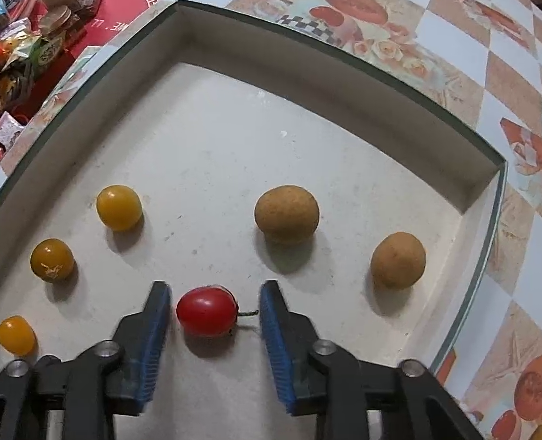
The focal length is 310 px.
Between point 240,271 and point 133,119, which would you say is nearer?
point 240,271

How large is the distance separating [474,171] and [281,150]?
107 mm

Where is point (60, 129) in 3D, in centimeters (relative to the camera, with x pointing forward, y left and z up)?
(12.8, 10.8, 4.8)

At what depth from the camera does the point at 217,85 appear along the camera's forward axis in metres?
0.165

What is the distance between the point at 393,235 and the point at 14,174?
0.606 ft

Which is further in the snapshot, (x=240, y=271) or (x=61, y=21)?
(x=61, y=21)

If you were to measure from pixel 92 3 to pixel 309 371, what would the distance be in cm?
73.9

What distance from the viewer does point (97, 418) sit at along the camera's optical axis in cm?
4.5

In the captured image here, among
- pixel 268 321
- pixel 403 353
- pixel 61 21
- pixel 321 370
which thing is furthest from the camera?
pixel 61 21

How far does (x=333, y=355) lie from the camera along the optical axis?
0.076m

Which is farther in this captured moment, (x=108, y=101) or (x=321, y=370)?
(x=108, y=101)

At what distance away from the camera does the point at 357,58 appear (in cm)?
13.4

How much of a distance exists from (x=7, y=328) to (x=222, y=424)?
4.65 inches

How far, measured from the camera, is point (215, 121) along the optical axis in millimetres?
158

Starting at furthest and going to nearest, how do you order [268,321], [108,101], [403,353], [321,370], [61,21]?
[61,21]
[108,101]
[403,353]
[268,321]
[321,370]

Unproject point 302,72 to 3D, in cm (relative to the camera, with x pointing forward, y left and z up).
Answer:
(15.7, -2.1, 8.2)

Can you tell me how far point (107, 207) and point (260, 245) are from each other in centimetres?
7.2

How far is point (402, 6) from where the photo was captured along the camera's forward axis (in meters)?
0.195

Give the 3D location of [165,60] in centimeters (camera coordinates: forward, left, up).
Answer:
(16.9, 6.4, 10.3)

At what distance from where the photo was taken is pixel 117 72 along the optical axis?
0.464 ft

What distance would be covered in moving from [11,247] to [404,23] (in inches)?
12.50

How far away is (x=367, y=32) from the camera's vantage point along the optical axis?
182mm

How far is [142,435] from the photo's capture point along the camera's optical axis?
0.110 m
